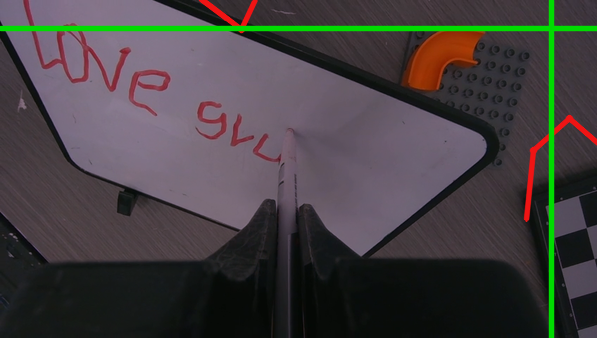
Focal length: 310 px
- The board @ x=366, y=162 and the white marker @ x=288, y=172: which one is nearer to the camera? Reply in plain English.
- It's the white marker.
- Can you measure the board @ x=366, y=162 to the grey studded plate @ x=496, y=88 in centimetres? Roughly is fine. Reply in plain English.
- Estimated: 22 centimeters.
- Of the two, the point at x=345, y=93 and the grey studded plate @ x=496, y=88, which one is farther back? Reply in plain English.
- The grey studded plate @ x=496, y=88.
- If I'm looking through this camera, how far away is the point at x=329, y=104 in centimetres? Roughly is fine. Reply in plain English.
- About 17 centimeters.
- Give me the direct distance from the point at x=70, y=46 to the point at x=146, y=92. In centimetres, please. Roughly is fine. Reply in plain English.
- About 5 centimeters.
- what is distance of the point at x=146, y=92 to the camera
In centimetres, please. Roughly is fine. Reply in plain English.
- Close to 19 centimeters.
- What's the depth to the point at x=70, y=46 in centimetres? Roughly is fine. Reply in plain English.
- About 18 centimeters from the camera.
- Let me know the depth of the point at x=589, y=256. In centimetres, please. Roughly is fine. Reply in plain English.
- That's 32 centimeters.
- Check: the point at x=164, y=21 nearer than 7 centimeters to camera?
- Nope
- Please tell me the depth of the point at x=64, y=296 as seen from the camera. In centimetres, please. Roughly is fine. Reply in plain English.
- Looks like 3 centimeters.
